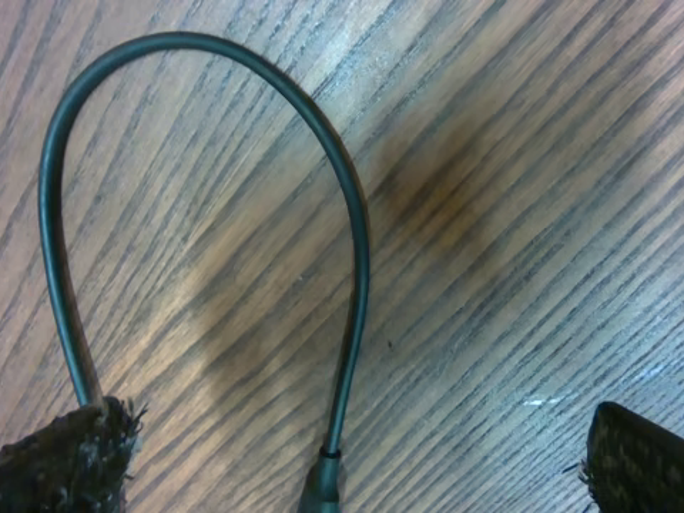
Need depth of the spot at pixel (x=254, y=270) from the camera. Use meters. about 0.132 meters
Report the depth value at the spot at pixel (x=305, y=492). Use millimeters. about 151 millimeters
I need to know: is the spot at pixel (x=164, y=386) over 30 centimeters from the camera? no
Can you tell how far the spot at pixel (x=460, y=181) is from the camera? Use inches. about 4.6 inches
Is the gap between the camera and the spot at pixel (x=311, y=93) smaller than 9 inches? yes
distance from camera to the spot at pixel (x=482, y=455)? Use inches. about 5.4 inches
